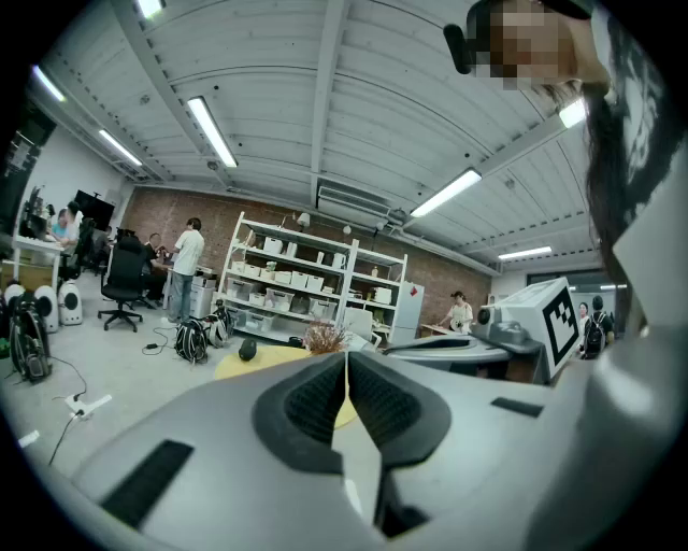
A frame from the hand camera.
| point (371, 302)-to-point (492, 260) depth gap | 1.10m |
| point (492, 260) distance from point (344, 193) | 4.51m |
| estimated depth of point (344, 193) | 2.48m |
